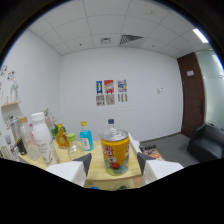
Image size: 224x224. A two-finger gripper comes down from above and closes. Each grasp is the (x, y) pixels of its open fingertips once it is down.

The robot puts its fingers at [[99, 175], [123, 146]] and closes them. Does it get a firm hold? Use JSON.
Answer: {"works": false, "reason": "finger_hits_object"}

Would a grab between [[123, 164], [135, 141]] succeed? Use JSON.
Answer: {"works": false, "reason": "slips"}

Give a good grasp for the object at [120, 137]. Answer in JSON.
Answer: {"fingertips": [[96, 148], [134, 145]]}

